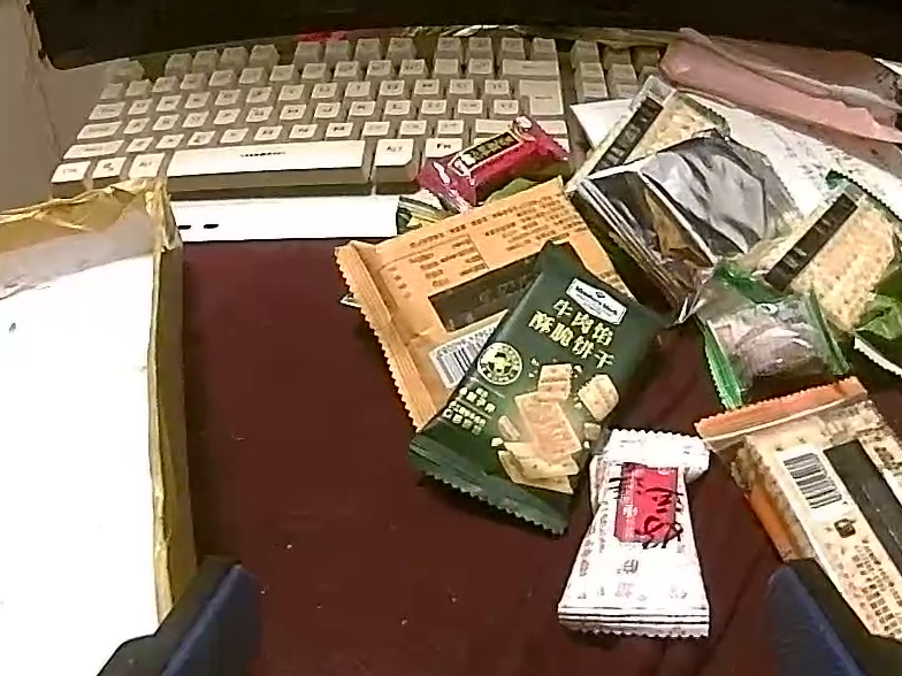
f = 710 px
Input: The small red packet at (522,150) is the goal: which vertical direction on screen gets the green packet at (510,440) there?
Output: Up.
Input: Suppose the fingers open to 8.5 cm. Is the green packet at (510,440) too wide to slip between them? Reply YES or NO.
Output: NO.
